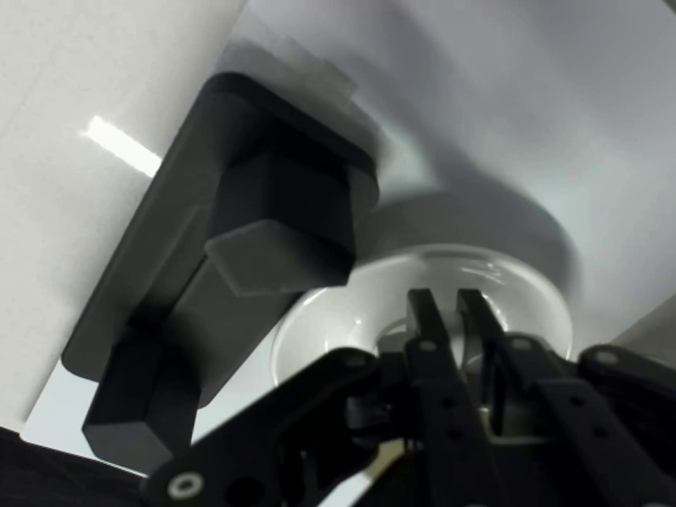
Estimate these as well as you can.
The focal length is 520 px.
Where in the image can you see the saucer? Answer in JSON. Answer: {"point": [317, 327]}
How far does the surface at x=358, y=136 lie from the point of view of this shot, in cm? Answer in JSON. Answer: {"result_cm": 15.8}
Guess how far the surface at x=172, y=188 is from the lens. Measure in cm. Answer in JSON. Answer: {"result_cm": 15.3}
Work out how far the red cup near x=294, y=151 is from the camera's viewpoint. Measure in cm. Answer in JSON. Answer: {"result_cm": null}
